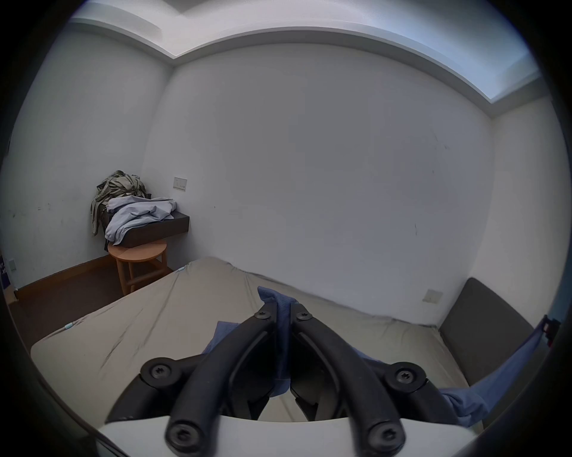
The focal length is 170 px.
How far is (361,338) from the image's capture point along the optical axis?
76.7 cm

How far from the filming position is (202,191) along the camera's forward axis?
1.190m

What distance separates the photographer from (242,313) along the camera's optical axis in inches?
31.03

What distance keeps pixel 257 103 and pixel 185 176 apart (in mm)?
820

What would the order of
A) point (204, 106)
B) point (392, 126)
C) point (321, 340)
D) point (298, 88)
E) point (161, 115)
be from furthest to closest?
point (161, 115) > point (204, 106) > point (298, 88) > point (392, 126) > point (321, 340)

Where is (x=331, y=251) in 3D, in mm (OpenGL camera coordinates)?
(281, -135, -1021)

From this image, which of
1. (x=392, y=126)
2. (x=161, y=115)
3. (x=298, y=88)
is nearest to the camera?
(x=392, y=126)

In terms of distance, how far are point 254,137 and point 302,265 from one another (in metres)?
0.912

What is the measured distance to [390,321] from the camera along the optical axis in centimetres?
93.9

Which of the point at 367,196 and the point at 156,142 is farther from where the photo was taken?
the point at 156,142

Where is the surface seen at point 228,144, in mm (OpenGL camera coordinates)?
(-417, 613, -1070)

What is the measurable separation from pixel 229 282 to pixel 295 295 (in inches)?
17.11

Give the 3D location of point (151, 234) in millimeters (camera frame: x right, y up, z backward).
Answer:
(-910, -34, -908)

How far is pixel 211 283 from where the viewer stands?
93.9 cm

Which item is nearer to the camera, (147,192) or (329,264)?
(329,264)

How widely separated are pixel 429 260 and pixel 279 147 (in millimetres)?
1231

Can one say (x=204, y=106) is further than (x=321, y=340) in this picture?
Yes

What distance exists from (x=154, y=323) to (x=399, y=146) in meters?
1.575

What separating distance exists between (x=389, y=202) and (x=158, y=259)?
1.600 meters

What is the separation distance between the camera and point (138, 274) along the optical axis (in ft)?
2.910

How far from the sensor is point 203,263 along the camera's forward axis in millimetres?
1117

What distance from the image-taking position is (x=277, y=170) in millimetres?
1020

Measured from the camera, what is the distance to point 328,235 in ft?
3.314
